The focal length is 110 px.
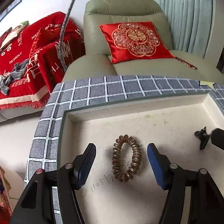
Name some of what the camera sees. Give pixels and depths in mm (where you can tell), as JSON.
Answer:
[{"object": "red cushion", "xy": [135, 40], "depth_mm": 535}, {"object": "pale green armchair", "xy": [137, 57], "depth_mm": 543}, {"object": "crumpled grey garment", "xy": [15, 72]}, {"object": "bench", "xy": [113, 88], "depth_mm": 238}, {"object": "red lettered throw", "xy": [17, 57]}]

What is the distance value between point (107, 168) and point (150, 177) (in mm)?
58

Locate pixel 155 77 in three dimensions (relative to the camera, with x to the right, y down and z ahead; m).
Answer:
(0.113, -0.094, 0.253)

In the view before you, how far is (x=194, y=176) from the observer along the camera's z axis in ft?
0.17

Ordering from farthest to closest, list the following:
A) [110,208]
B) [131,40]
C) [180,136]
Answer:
[131,40] > [180,136] > [110,208]

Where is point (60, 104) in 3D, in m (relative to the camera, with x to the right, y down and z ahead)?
(-0.116, -0.018, 0.221)

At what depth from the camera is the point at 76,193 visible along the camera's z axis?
0.343 feet

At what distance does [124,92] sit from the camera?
22.7 cm

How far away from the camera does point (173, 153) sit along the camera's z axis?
0.13 m

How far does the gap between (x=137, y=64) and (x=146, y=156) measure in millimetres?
500

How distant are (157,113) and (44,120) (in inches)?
8.76

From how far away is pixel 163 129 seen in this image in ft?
0.51

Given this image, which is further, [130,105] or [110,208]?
[130,105]

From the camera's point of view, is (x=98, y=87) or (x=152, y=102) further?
(x=98, y=87)

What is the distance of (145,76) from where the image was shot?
0.26 metres

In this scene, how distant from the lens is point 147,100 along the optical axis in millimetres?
161

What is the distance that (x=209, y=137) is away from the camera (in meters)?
0.12

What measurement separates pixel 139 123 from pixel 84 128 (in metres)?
0.09
